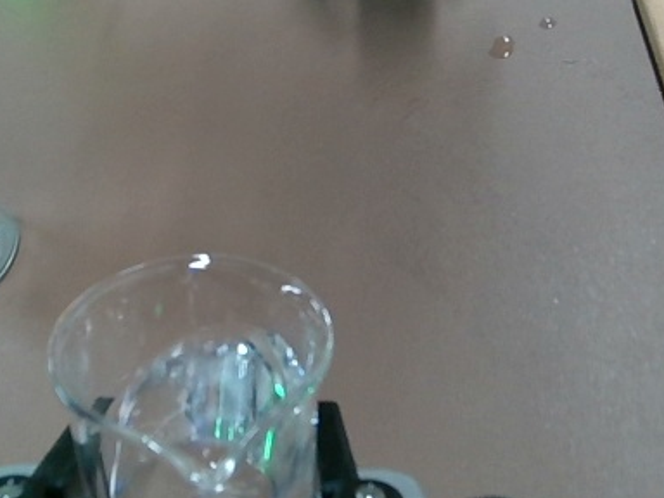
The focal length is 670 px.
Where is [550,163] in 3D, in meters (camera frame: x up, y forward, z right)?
(0.045, 0.359, 0.113)

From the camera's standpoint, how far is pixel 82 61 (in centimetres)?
53.5

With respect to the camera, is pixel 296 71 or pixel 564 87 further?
pixel 296 71

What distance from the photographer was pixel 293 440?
16.1cm

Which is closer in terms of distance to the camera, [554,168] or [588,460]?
[588,460]

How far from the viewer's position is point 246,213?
406 mm

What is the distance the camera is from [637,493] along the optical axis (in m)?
0.282

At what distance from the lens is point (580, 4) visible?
1.317 feet

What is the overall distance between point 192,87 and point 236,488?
37.2cm

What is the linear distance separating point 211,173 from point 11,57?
0.947 feet

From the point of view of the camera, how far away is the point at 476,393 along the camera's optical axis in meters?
0.317

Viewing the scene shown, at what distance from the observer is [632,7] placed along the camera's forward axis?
0.390m

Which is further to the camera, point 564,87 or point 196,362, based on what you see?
point 564,87

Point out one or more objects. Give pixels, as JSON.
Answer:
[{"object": "clear glass beaker", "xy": [192, 424]}]

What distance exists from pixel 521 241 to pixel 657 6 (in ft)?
0.492

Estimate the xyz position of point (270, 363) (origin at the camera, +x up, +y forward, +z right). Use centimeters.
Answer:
(-3.2, 18.8, -1.7)

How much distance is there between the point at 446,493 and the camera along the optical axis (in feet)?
0.990

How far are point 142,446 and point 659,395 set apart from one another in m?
0.227
